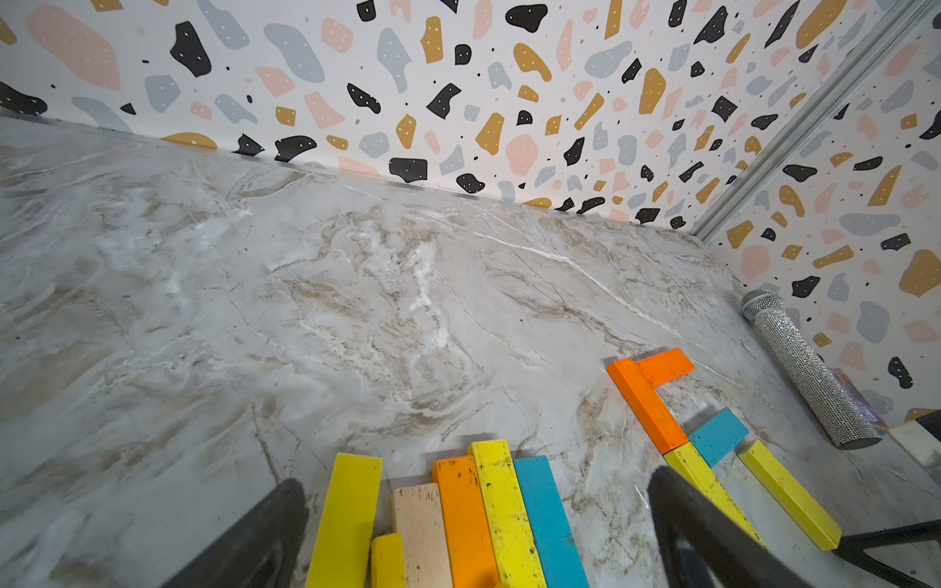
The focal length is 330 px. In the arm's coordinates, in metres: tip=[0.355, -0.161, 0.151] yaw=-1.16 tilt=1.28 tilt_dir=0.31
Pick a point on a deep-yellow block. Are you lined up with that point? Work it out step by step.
Deep-yellow block: at (344, 531)
Spot straight below the gripper: (395, 568)
Offset right in the image: about -0.029 m
Offset up in the image: about 0.017 m
Image right, in the arm's axes = (cos(yaw), sin(yaw)) = (cos(-1.16), sin(-1.16)) = (0.399, -0.917)
Image up, in the arm's axes = (-sin(yaw), cos(yaw)) = (0.917, 0.399)
Move = offset right * image right + offset up * image up = -0.029 * (0.399, -0.917) + 0.017 * (0.917, 0.399) = (0.004, 0.033) m
Goal = tip + move = (0.355, -0.161) + (0.004, 0.033) = (0.359, -0.128) m
Distance to move = sqrt(0.004^2 + 0.033^2) = 0.033 m
Lined up (within 0.02 m)? 0.033 >= 0.02, so no
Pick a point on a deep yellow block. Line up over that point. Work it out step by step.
Deep yellow block: at (684, 458)
Spot straight below the gripper: (395, 568)
Offset right in the image: about 0.251 m
Offset up in the image: about 0.089 m
Image right, in the arm's axes = (cos(yaw), sin(yaw)) = (cos(-1.16), sin(-1.16)) = (0.399, -0.917)
Image up, in the arm's axes = (-sin(yaw), cos(yaw)) = (0.917, 0.399)
Move = offset right * image right + offset up * image up = 0.251 * (0.399, -0.917) + 0.089 * (0.917, 0.399) = (0.182, -0.195) m
Goal = tip + move = (0.355, -0.161) + (0.182, -0.195) = (0.537, -0.356) m
Distance to move = sqrt(0.182^2 + (-0.195)^2) = 0.267 m
Lined up before moving (within 0.02 m)? 0.267 >= 0.02, so no
